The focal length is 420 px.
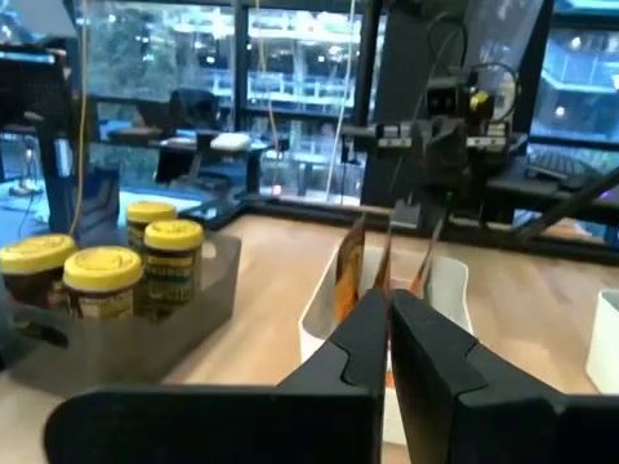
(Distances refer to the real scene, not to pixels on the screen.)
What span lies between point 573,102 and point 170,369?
12.339 ft

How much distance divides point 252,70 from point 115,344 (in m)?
3.556

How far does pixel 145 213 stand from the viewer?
0.432m

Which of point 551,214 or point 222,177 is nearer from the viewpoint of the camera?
point 551,214

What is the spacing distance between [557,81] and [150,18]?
10.914ft

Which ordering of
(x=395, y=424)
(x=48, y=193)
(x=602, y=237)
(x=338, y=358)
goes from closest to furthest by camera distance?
(x=338, y=358) → (x=395, y=424) → (x=602, y=237) → (x=48, y=193)

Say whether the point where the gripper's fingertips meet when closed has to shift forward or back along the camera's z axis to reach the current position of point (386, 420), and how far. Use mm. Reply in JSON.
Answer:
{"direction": "forward", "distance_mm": 182}

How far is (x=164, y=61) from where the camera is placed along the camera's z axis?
140.23 inches

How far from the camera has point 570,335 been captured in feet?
1.479

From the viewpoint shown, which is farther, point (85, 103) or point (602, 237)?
point (85, 103)

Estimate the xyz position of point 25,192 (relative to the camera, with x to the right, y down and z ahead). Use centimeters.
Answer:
(-232.9, -32.2, 357.4)

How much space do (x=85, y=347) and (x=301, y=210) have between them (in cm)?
54.8

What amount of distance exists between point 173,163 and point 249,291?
9.246ft

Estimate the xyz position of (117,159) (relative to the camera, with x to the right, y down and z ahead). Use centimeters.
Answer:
(-140.4, -53.6, 317.4)

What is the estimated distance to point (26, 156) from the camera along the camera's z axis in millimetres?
3563

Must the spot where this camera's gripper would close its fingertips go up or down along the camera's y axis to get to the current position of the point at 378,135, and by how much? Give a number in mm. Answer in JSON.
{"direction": "up", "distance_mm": 161}

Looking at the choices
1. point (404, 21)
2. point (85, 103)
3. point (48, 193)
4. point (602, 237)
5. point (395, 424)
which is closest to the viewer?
point (395, 424)

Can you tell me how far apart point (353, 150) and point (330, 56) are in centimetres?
245.4

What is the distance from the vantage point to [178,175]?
10.349ft

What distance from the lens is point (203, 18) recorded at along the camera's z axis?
11.319 feet

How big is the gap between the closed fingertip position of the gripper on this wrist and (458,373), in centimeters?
4.7

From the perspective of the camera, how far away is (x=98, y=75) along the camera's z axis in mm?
3645

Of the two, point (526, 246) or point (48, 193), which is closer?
point (526, 246)

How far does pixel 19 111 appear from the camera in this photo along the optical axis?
2.226 metres

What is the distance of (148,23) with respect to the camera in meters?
3.507

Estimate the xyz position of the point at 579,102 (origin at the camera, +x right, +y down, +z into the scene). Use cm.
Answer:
(214.4, -102.9, 316.0)

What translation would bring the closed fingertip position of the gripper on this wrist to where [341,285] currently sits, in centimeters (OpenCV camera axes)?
(1.2, 2.9, 27.6)
